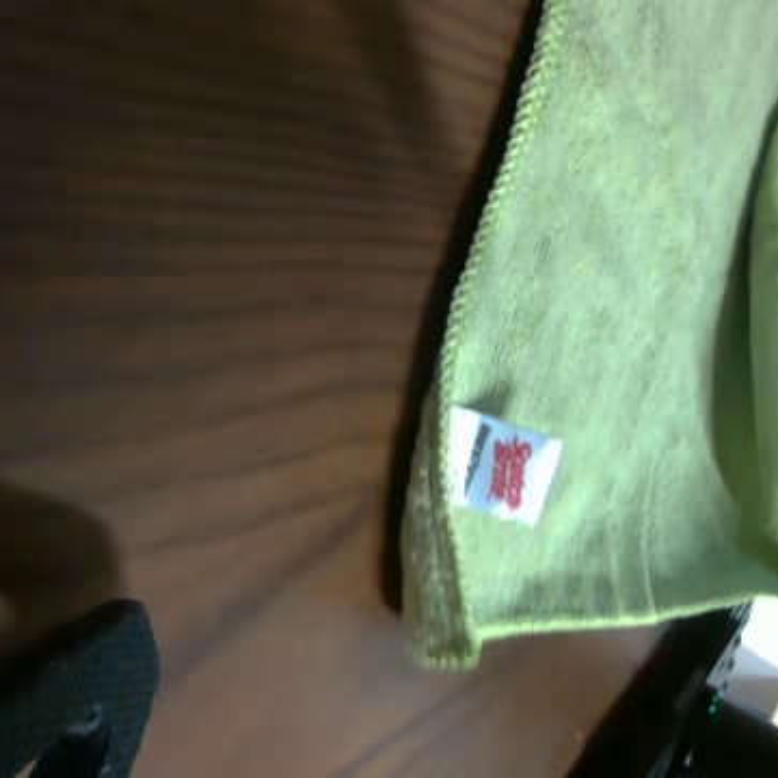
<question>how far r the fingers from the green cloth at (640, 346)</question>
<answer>The green cloth at (640, 346) is 16.9 cm away.</answer>
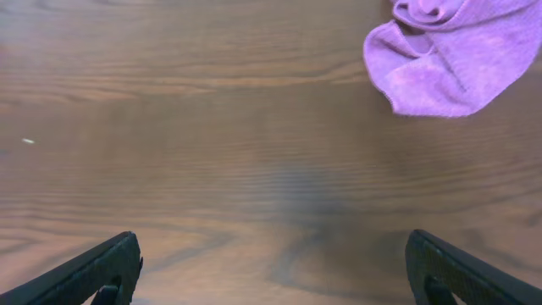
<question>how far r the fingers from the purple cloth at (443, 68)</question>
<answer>The purple cloth at (443, 68) is 30.7 cm away.</answer>
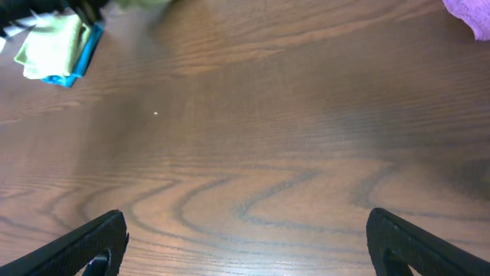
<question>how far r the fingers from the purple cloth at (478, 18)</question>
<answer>The purple cloth at (478, 18) is 33.1 cm away.</answer>
